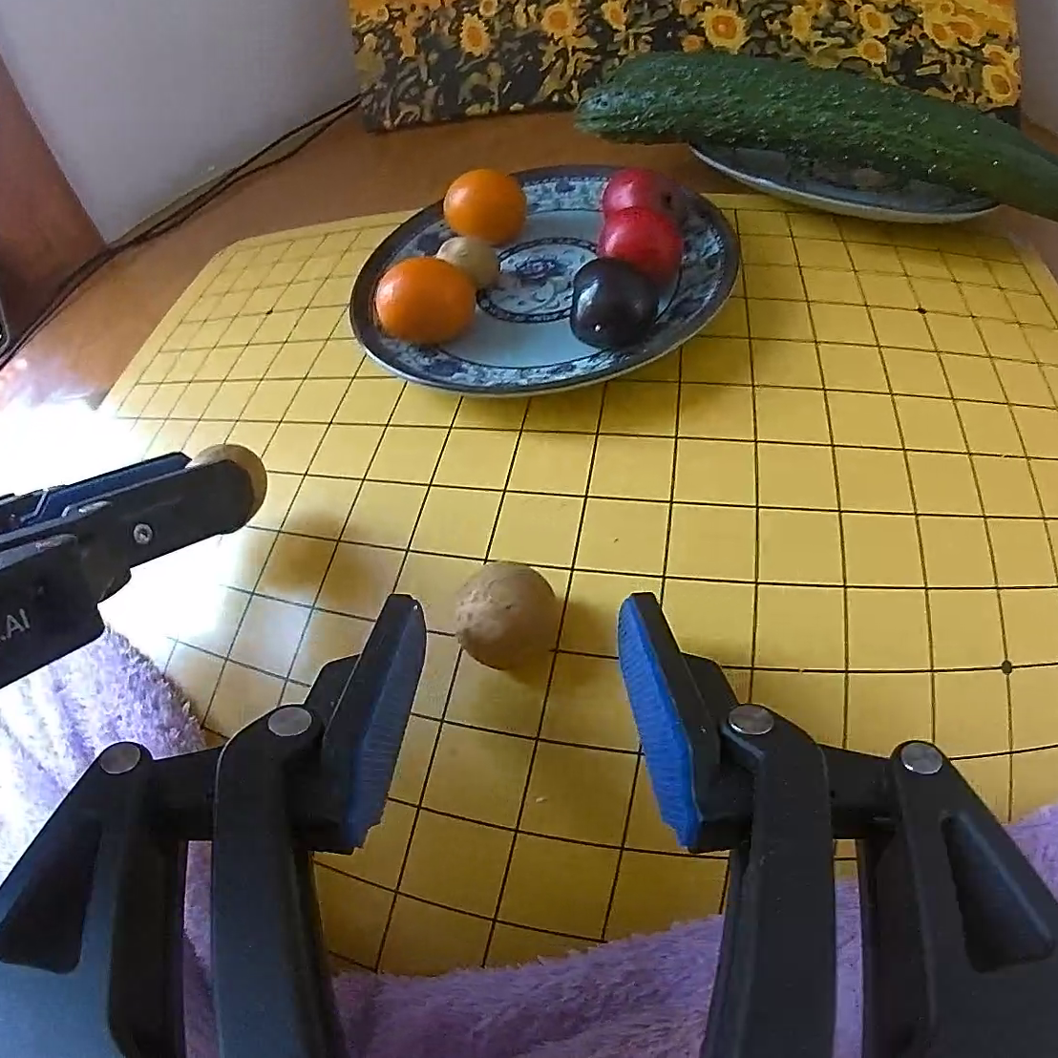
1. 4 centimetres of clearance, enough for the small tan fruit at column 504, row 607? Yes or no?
Yes.
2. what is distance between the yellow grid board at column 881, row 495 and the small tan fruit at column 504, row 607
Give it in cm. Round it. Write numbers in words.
Eleven centimetres.
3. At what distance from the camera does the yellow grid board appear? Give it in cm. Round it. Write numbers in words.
Fourteen centimetres.
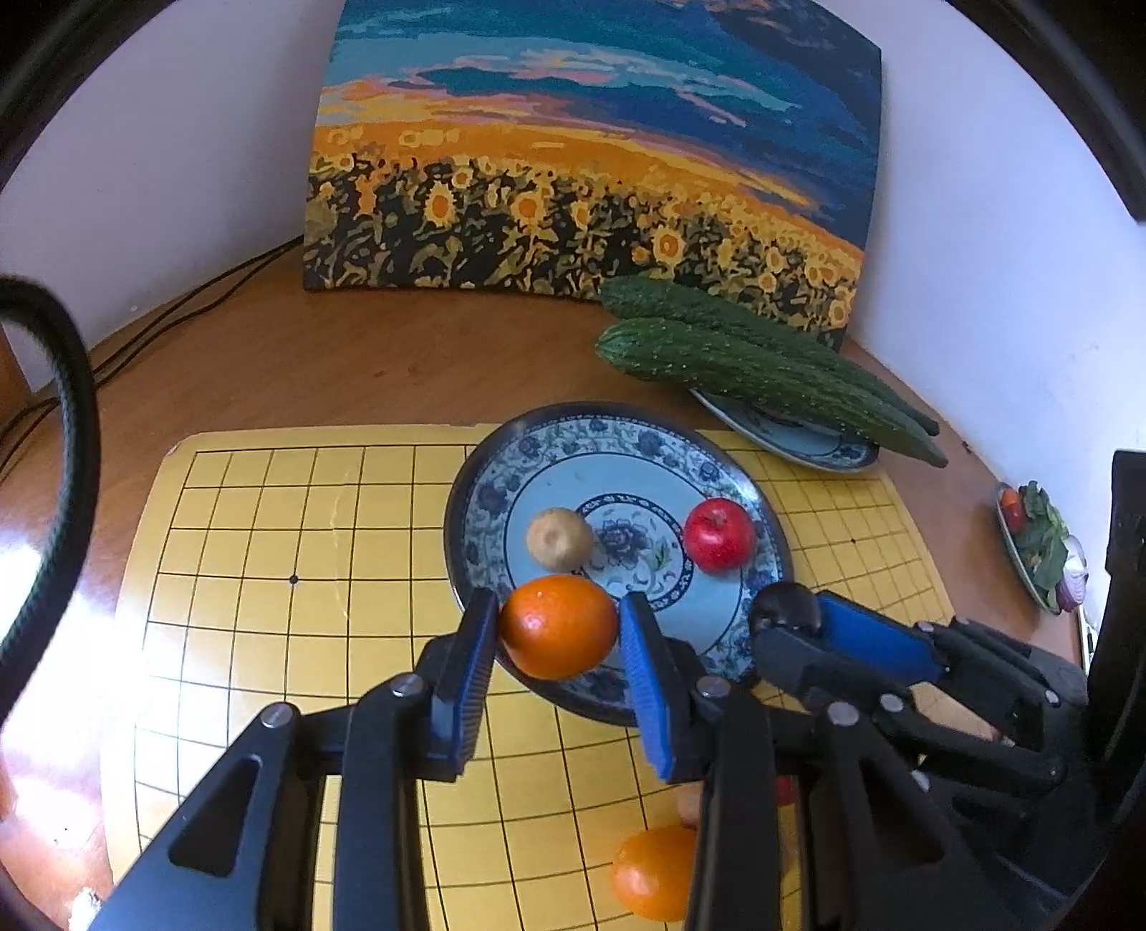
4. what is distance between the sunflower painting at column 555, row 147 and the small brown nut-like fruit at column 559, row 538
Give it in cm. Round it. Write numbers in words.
Twenty-seven centimetres.
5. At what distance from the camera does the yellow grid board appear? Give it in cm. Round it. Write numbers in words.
Fifteen centimetres.
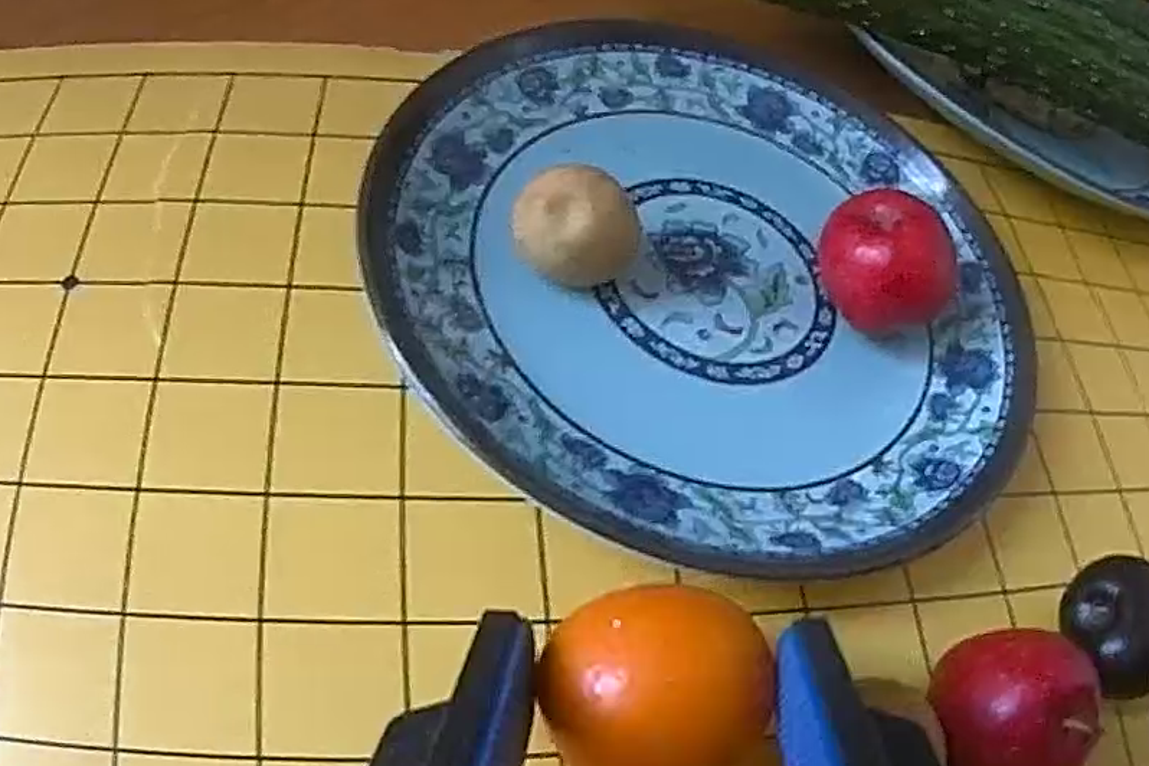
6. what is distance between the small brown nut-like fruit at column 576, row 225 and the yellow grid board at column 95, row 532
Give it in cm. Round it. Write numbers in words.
Ten centimetres.
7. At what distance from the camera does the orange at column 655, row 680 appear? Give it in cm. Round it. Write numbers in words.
Eleven centimetres.
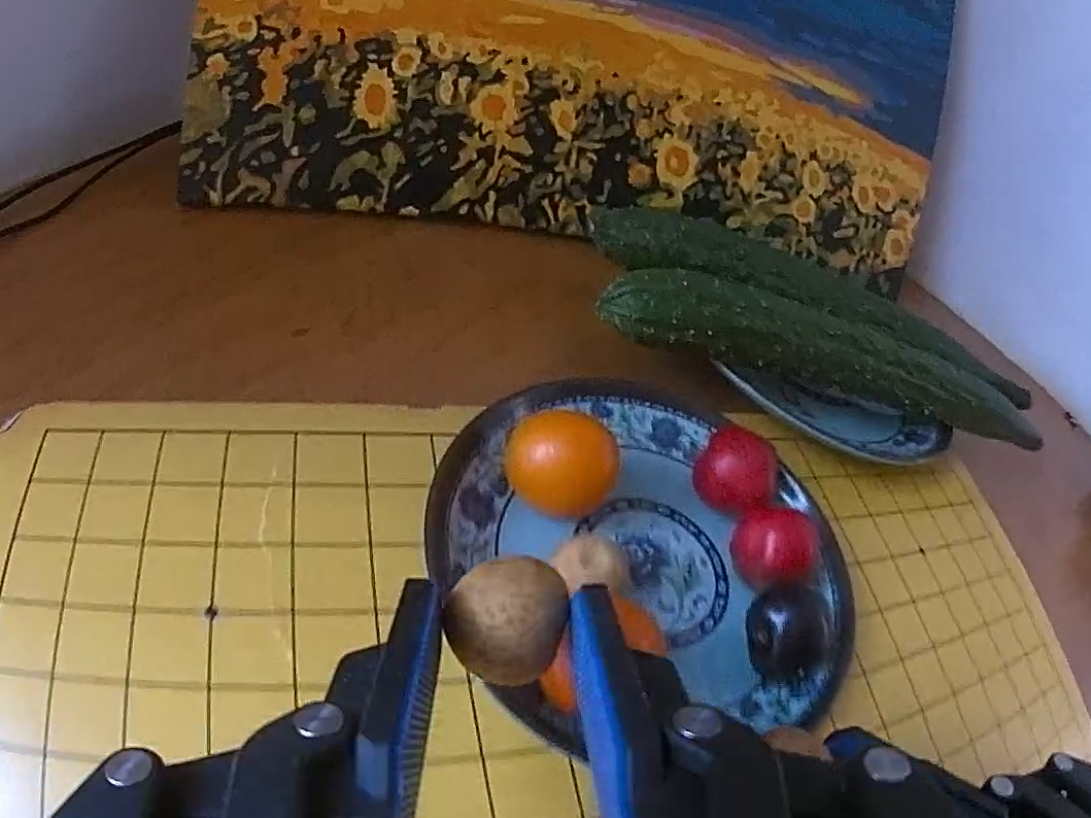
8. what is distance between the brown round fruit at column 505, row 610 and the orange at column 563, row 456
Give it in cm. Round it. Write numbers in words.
Seven centimetres.
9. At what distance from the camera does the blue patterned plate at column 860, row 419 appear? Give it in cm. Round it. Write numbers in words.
Twenty-eight centimetres.
